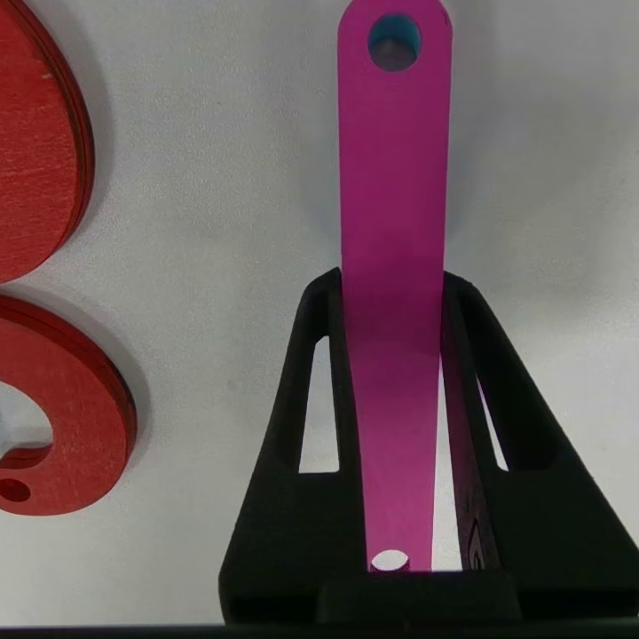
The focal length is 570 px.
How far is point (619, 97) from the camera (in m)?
0.113
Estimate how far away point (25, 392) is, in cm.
14.4
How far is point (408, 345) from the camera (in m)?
0.114
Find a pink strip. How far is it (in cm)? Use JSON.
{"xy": [393, 103], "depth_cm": 9.6}
